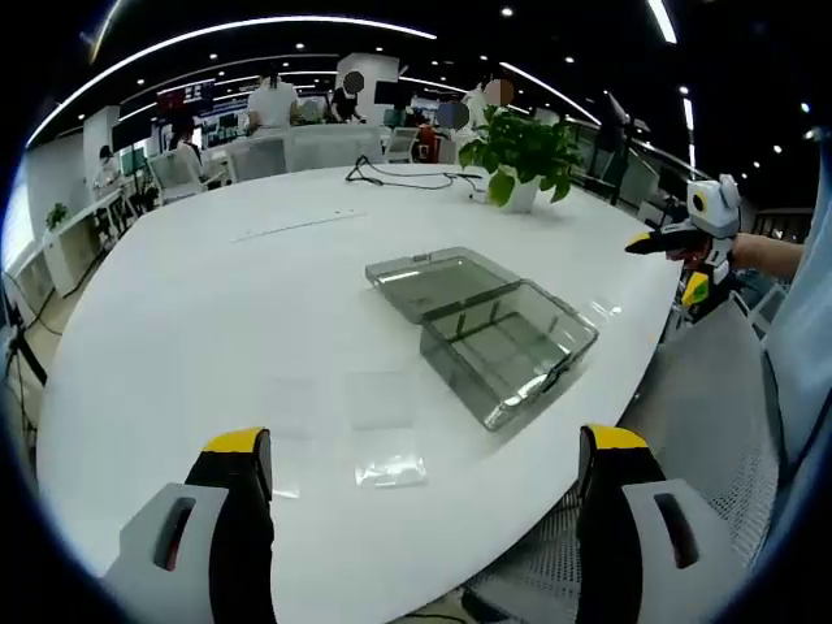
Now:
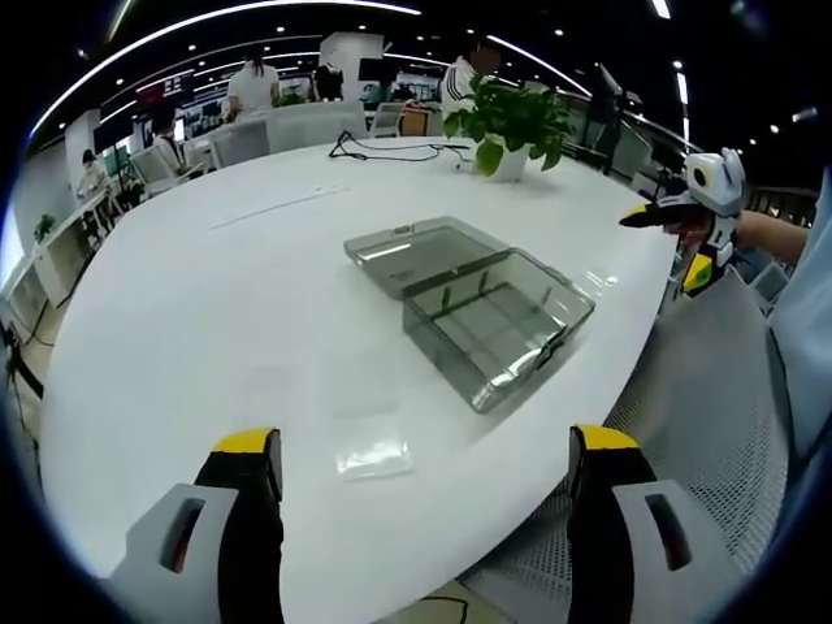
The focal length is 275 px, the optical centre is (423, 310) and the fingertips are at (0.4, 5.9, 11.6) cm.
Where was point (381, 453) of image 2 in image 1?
[397, 465]
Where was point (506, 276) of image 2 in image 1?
[516, 306]
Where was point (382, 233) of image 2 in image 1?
[401, 260]
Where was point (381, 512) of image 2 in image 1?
[395, 520]
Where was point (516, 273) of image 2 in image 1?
[525, 303]
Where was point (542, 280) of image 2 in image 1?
[550, 310]
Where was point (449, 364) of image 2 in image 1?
[463, 385]
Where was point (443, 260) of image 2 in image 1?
[459, 289]
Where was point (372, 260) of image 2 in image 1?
[388, 284]
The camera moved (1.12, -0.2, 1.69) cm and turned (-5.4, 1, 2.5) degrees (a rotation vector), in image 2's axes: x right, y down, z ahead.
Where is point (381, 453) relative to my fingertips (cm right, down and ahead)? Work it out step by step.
In image 1: (397, 465)
Lens distortion: too large to triangulate
Depth ≈ 16.9 cm
Right of the camera ≈ -2.9 cm
Down from the camera ≈ 9.8 cm
From the fingertips = (right, down, depth) - fingertips = (-2.9, 9.8, 16.9) - (0.4, 5.9, 11.6) = (-3.3, 3.9, 5.3) cm
Between the fingers? no
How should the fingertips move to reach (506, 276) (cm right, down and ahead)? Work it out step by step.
In image 1: (516, 306)
Lens distortion: small
With the camera's turn undone = (516, 306) rotated by (5.4, -1, -2.5) degrees = (510, 276)
Shift in x = 510 - 506 = 4 px, too small to triangulate
Depth ≈ 31.2 cm
Right of the camera ≈ 9.8 cm
Down from the camera ≈ -4.1 cm
From the fingertips = (right, down, depth) - fingertips = (9.8, -4.1, 31.2) - (0.4, 5.9, 11.6) = (9.4, -10.0, 19.6) cm
Between the fingers? no
